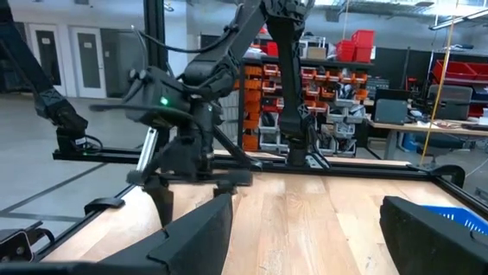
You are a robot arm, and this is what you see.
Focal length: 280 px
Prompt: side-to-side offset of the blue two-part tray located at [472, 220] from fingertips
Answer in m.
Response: right: 0.295 m

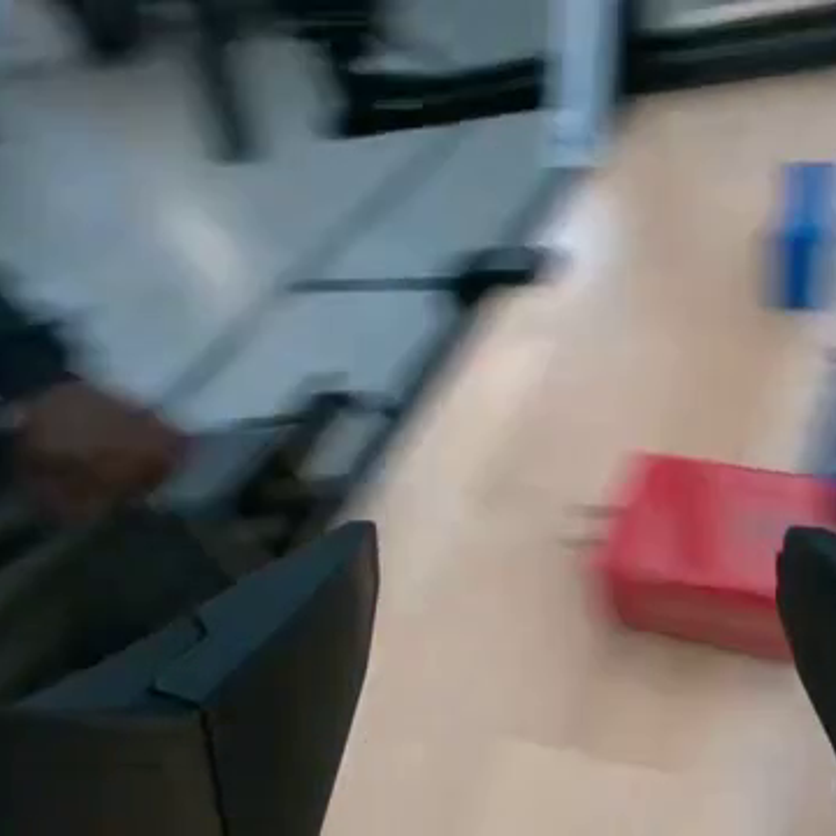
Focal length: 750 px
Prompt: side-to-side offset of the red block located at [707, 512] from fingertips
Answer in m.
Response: right: 0.045 m

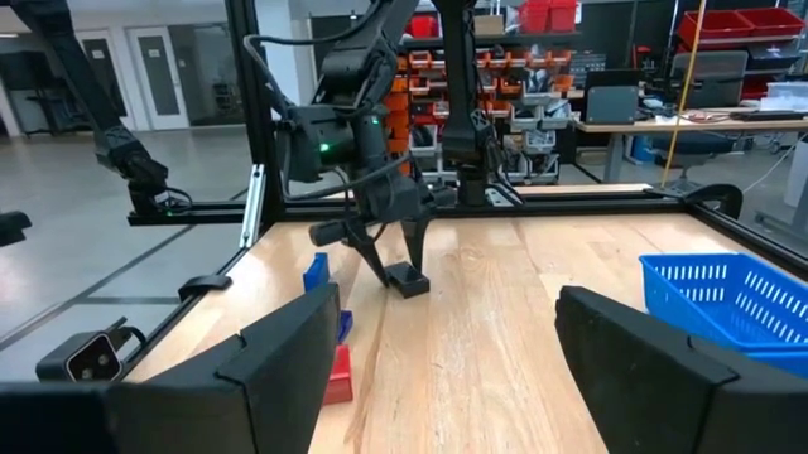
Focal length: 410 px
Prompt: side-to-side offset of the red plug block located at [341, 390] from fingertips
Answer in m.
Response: left: 0.064 m

